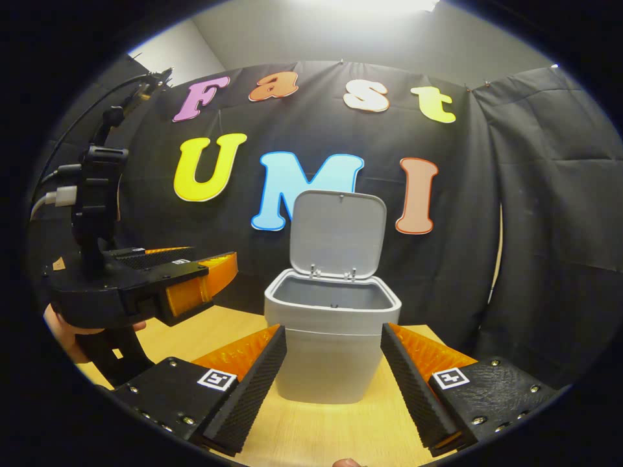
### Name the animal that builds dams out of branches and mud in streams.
The beaver.

### What's the as-the-crow-flies distance from the spot at (207, 218) to the lone small grey bin at (331, 337) (inches)? Answer in a sentence.
The direct distance between the spot at (207, 218) and the lone small grey bin at (331, 337) works out to 24.7 inches.

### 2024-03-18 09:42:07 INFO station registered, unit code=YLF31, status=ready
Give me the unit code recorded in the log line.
The unit code is YLF31.

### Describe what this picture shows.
A gripper with black and orange fingers faces an open light grey bin on a wooden table, with another gripper device at the left and colourful letters spelling "Fast UMI" on a black backdrop.

### Which of the spot at (471, 237) and the spot at (380, 368) is at the front, depth-wise? Answer in a sentence.
Between the spot at (471, 237) and the spot at (380, 368), the one that comes first in depth is the spot at (380, 368).

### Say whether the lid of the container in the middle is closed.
No, it's open.

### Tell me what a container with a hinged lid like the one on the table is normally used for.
It is normally used for holding trash or other small items out of sight.

### distance from camera to the spot at (422, 162) (inches)? Answer in a sentence.
Relative to the camera, the spot at (422, 162) sits at a depth of 24.2 inches.

### Which of the spot at (207, 218) and the lone small grey bin at (331, 337) is at the front, depth-wise? Answer in a sentence.
Out of the spot at (207, 218) and the lone small grey bin at (331, 337), closest to the camera is the lone small grey bin at (331, 337).

